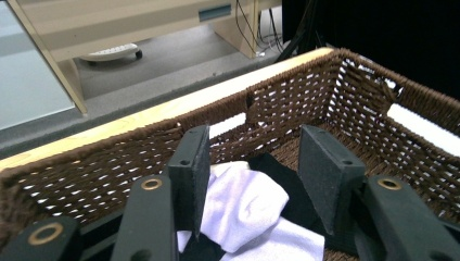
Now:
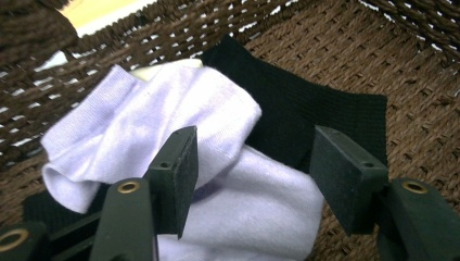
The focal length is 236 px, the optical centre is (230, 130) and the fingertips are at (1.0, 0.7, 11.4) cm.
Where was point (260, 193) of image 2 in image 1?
[289, 242]
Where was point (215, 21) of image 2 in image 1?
[256, 140]
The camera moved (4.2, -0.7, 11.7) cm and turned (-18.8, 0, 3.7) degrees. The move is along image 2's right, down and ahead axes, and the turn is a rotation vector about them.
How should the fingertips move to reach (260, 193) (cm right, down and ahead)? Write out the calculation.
In image 1: (289, 242)
Lens distortion: small
With the camera's turn undone = (289, 242) rotated by (18.8, 0, -3.7) degrees = (288, 154)
Shift in y = 154 - 193 = -39 px
Pixels from centre = 154 - 130 = 24 px
Depth = (focal length * move down - pixels from centre * move ahead) / shift = (236 * (-0.7) - 24 * 11.7) / (-39) = (-165.2 - 280.8) / (-39) = -446 / (-39) = 11.4 cm
Right of the camera = (x - centre x) * depth / focal length = (260 - 230) * 11.4 / 236 = 1.4 cm
Down from the camera = (y - centre y) * depth / focal length = (193 - 130) * 11.4 / 236 = 3.0 cm
Offset = (right, down, depth) - fingertips = (1.4, 3.0, 11.4) - (1.0, 0.7, 11.4) = (0.4, 2.3, 0.0) cm
Between the fingers? no
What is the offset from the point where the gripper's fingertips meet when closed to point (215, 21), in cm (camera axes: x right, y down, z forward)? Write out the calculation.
In image 1: (256, 140)
Lens distortion: small
With the camera's turn undone = (256, 140) rotated by (18.8, 0, -3.7) degrees = (255, 59)
Shift in x = 255 - 215 = 40 px
Pixels from centre = 255 - 230 = 25 px
Depth = (focal length * move right - pixels from centre * move ahead) / shift = (236 * 4.2 - 25 * 11.7) / 40 = (991.2 - 292.5) / 40 = 698.7 / 40 = 17.5 cm
Right of the camera = (x - centre x) * depth / focal length = (215 - 230) * 17.5 / 236 = -1.1 cm
Down from the camera = (y - centre y) * depth / focal length = (21 - 130) * 17.5 / 236 = -8.1 cm
Offset = (right, down, depth) - fingertips = (-1.1, -8.1, 17.5) - (1.0, 0.7, 11.4) = (-2.1, -8.8, 6.1) cm
Between the fingers? no
